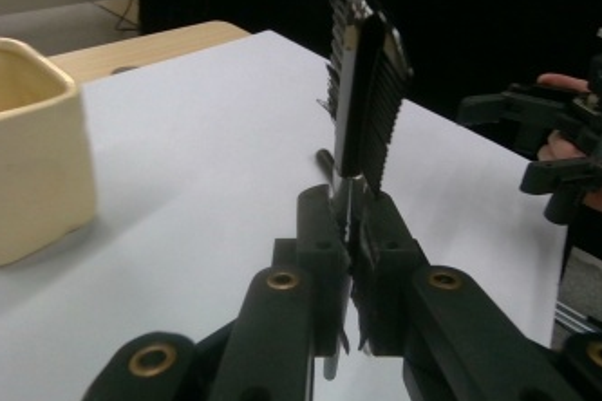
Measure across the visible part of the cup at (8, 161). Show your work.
Real size ≈ 13.6 cm
Opposite edges: (8, 40), (8, 262)
Size in the image = 262 - 40 = 222 px
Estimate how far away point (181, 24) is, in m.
1.402
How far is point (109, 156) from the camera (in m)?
0.339
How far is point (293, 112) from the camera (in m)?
0.466
